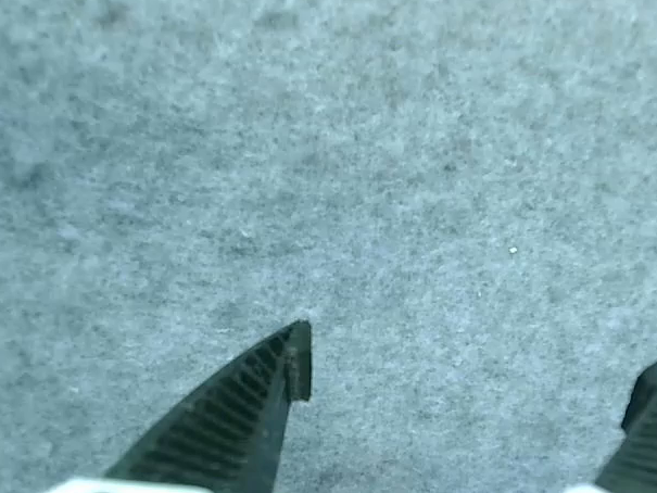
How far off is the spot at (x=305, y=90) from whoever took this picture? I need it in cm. 14 cm
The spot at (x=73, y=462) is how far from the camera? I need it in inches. 6 in
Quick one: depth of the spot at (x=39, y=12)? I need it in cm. 13 cm
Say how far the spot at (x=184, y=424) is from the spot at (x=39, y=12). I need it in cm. 11 cm
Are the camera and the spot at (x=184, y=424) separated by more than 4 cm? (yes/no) yes
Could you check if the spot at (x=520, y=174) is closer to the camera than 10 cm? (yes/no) no
